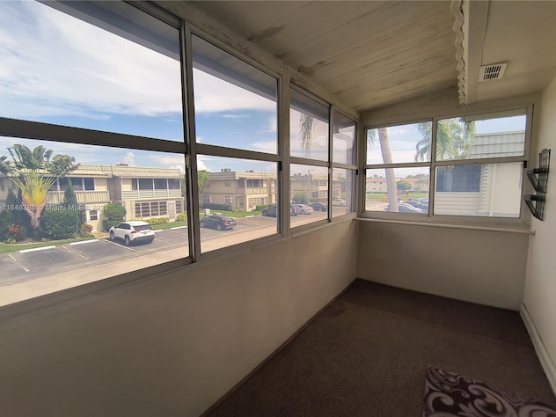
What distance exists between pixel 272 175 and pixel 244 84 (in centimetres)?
73

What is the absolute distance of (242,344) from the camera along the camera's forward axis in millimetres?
1872

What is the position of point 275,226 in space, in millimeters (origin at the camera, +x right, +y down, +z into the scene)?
(-19, 159, 2201)

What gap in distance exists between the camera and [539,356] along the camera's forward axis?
6.92 feet

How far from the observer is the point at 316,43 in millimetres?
1866

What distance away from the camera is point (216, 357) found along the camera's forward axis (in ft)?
5.54

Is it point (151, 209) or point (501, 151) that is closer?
point (151, 209)

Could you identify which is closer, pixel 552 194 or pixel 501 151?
pixel 552 194

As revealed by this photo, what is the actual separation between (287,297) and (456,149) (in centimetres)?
272

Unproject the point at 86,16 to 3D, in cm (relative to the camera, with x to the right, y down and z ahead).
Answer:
(-84, -84, 110)

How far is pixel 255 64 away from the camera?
1872mm

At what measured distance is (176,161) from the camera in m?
1.42

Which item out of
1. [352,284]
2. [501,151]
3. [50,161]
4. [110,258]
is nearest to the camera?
[50,161]

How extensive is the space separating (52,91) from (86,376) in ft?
3.96

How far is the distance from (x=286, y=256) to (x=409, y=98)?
2641 mm

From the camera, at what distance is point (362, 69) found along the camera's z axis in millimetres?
2326

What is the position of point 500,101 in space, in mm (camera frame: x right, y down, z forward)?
(2466, -1185, 2799)

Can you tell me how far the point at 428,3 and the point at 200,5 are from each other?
1384 mm

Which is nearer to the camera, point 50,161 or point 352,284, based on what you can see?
point 50,161

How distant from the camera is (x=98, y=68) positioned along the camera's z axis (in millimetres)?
1106

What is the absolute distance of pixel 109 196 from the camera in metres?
1.17

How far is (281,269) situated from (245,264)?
1.51ft

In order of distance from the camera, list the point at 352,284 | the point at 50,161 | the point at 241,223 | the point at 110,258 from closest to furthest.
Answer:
1. the point at 50,161
2. the point at 110,258
3. the point at 241,223
4. the point at 352,284
